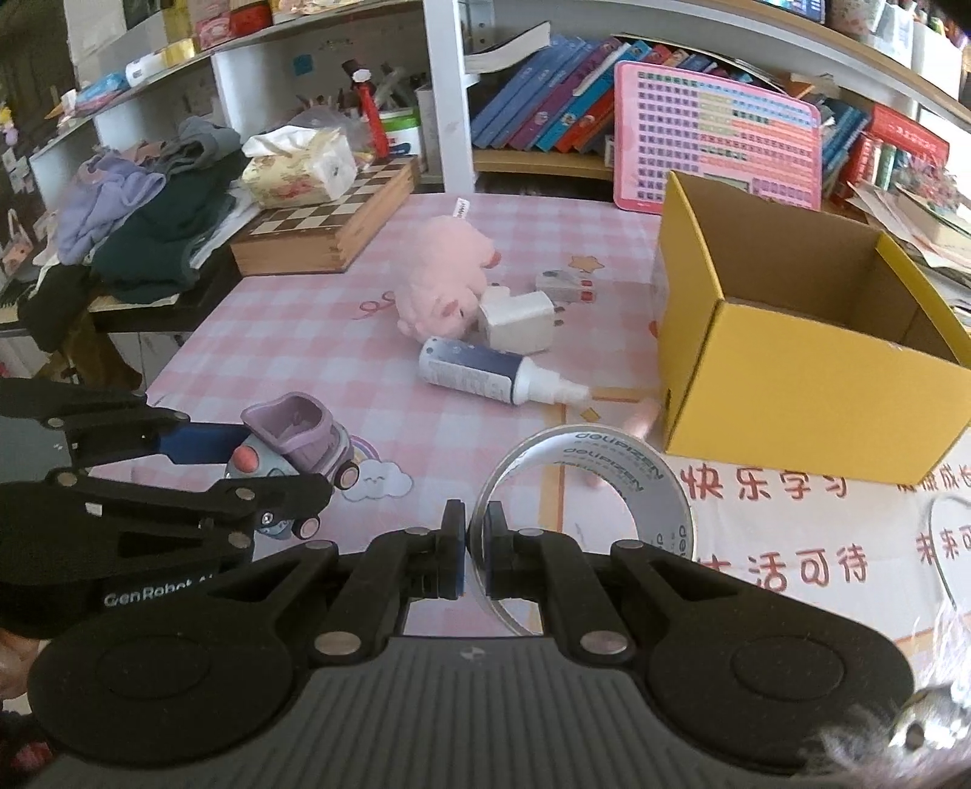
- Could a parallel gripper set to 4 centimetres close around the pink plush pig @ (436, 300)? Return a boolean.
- false
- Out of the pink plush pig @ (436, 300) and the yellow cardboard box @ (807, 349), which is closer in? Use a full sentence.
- The pink plush pig @ (436, 300) and the yellow cardboard box @ (807, 349) differ in depth, and the closer of them is the yellow cardboard box.
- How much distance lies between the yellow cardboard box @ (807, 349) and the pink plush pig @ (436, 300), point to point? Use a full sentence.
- The real-world distance between the yellow cardboard box @ (807, 349) and the pink plush pig @ (436, 300) is approximately 0.243 metres.
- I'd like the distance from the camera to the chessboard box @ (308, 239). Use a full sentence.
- Looking through the camera, the chessboard box @ (308, 239) is about 0.434 metres away.
